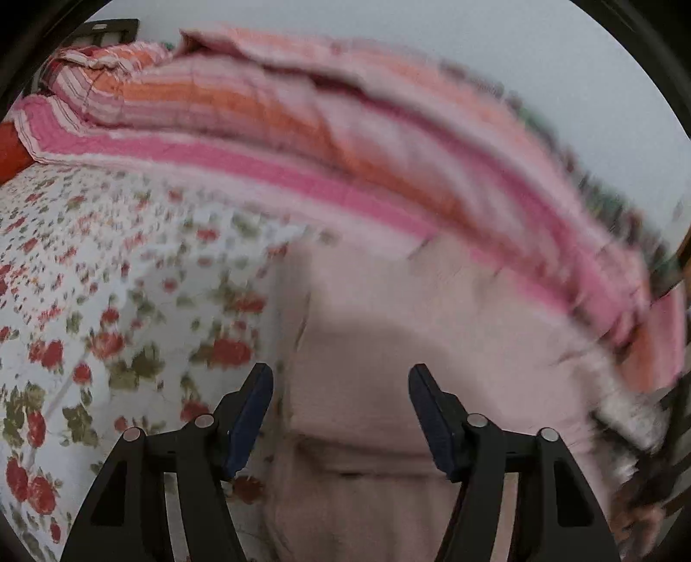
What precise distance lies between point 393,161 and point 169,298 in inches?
10.48

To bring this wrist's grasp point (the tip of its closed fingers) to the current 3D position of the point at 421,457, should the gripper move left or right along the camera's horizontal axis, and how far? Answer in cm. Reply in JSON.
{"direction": "right", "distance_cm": 3.9}

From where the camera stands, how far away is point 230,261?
0.18 m

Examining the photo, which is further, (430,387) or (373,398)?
(373,398)

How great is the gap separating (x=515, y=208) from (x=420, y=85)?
0.645 feet

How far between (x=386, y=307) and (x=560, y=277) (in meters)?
0.35

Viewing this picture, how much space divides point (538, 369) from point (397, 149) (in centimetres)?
28.3

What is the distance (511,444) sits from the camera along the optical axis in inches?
2.52

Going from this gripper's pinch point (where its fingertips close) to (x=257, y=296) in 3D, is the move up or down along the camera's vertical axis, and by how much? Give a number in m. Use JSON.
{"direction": "up", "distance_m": 0.037}

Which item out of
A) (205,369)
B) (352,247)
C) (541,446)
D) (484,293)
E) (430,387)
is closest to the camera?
(541,446)

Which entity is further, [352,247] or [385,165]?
[385,165]

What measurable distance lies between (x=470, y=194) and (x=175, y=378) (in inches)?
13.49

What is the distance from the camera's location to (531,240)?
30.2cm

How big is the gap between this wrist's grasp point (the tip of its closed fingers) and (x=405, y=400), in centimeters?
4.1

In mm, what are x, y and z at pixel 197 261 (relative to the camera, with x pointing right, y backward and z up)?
(-101, -166, 27)

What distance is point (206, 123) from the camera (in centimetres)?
26.3

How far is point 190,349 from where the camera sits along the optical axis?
123mm

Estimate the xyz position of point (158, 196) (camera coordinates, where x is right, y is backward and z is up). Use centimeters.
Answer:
(-17.6, -19.7, 10.0)

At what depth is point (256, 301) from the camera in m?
0.16

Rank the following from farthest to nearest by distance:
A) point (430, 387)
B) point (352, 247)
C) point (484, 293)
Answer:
point (484, 293), point (352, 247), point (430, 387)

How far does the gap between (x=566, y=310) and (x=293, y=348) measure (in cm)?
47.6

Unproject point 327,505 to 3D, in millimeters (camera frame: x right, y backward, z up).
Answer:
(-6, -88, -86)

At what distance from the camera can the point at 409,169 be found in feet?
0.91

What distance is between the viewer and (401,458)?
10.8 centimetres

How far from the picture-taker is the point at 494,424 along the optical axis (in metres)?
0.07

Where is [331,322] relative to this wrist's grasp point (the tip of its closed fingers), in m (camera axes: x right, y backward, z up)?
(-0.006, -0.034, 0.021)

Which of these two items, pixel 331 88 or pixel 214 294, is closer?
pixel 214 294
